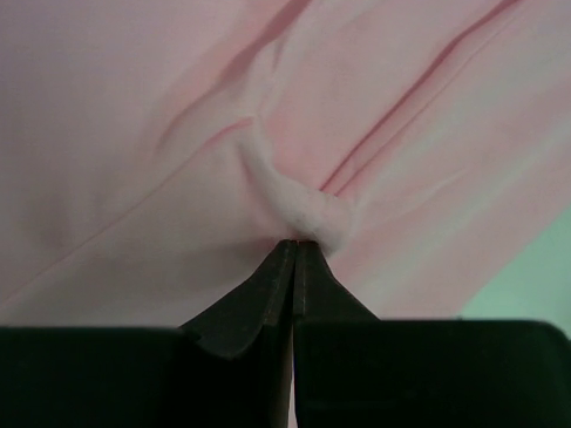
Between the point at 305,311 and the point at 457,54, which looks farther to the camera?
the point at 457,54

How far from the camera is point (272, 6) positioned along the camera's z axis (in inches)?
5.25

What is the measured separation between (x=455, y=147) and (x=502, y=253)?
7.2 cm

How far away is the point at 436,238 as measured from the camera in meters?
0.199

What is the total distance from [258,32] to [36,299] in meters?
0.108

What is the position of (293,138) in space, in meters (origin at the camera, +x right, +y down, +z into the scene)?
(0.003, -0.026, 0.157)

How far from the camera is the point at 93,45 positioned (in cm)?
12.2

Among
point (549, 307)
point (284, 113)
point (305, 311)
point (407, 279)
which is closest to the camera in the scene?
point (305, 311)

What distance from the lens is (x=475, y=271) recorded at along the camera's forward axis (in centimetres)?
21.9

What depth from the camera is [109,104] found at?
129 mm

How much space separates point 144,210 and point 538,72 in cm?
16.4

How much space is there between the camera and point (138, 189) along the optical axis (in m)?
0.143

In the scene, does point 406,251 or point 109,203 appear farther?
point 406,251

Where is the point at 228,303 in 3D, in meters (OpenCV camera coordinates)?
(-0.011, 0.018, 0.094)

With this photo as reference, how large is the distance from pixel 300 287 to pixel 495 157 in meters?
0.135

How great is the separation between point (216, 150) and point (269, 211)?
2.9cm

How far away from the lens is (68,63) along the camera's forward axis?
12.2cm

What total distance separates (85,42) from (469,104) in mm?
136

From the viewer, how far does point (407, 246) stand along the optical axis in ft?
0.631

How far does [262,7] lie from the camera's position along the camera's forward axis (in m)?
0.133

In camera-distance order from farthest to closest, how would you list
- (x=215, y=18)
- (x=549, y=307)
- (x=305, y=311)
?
(x=549, y=307) > (x=215, y=18) > (x=305, y=311)

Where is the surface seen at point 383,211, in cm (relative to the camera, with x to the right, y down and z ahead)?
(3.9, -0.1, 18.0)

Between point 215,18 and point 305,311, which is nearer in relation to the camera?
point 305,311
